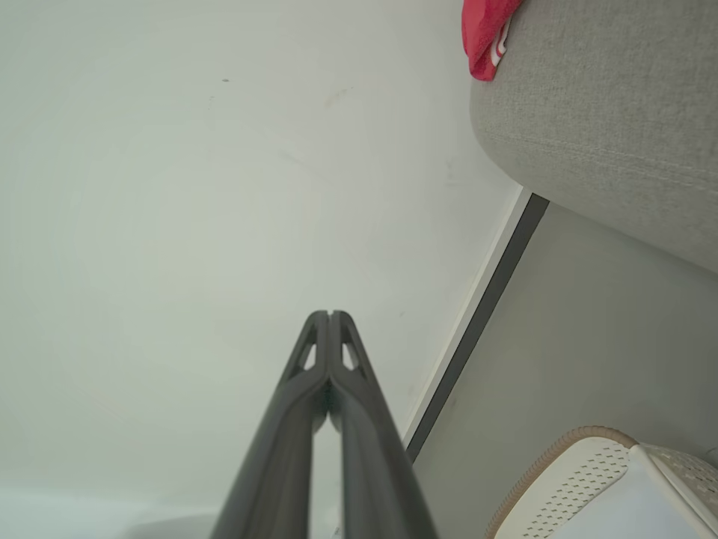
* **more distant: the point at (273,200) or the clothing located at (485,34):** the point at (273,200)
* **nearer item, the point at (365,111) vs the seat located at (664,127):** the seat located at (664,127)
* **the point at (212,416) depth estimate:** 80.1 cm
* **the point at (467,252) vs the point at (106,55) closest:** the point at (106,55)
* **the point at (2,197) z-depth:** 54.5 cm
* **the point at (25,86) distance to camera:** 49.7 cm
